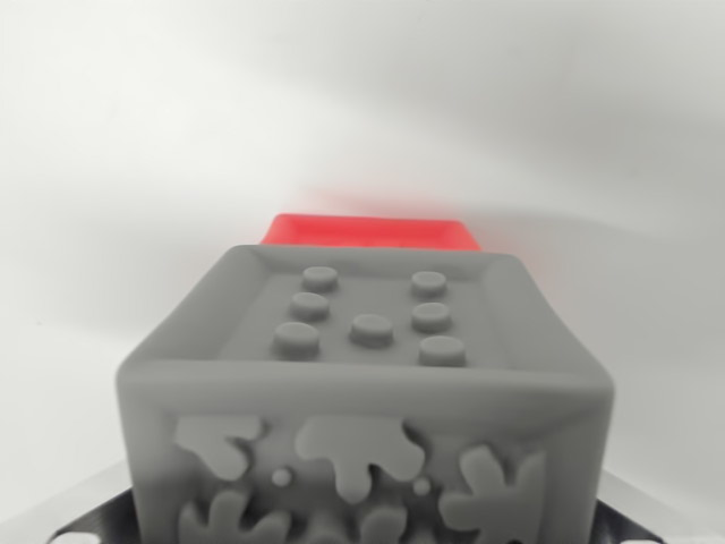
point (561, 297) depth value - 0.171 m
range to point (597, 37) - 0.152 m
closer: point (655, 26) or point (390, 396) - point (390, 396)
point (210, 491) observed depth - 0.075 m
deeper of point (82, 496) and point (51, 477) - point (51, 477)
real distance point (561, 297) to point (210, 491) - 0.125 m
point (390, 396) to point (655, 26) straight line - 0.134 m
